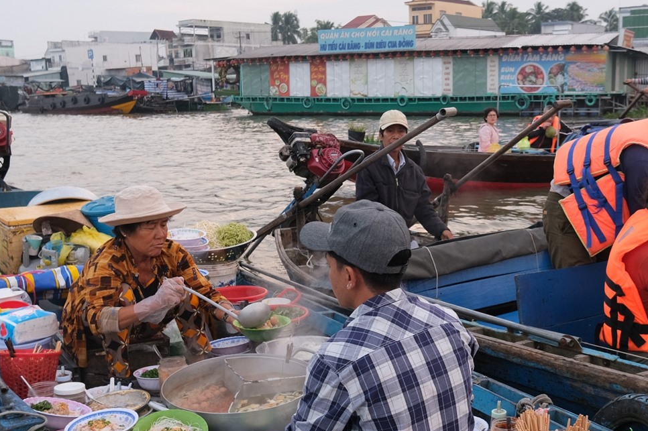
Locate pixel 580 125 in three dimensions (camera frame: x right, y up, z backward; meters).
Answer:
(5.71, 2.01, -16.89)

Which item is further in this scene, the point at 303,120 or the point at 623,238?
the point at 303,120

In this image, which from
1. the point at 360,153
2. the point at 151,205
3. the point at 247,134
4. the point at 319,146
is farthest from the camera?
the point at 247,134

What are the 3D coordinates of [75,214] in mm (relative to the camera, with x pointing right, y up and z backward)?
(-1882, 0, -6312)

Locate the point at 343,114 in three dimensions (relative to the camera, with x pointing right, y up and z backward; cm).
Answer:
(104, 486, -3817)

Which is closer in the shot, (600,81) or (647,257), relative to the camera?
(647,257)

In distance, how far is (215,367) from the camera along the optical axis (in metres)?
4.27

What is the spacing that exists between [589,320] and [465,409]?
3147 mm

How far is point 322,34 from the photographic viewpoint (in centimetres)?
3912

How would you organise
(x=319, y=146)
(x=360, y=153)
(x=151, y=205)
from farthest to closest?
(x=360, y=153) > (x=319, y=146) > (x=151, y=205)

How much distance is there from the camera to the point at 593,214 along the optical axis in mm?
4819

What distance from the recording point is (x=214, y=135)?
31926 millimetres

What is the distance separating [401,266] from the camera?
2.32 m

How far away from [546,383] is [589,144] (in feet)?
5.04

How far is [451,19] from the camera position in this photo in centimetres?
5555

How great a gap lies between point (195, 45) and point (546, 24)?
31.0m

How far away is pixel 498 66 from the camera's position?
115 ft

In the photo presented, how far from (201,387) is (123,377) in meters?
0.60

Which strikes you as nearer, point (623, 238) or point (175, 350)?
point (623, 238)

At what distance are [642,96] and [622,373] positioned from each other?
8.54 meters

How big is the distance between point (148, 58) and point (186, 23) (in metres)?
4.87

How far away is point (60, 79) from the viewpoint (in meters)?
73.8

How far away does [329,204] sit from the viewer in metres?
15.5
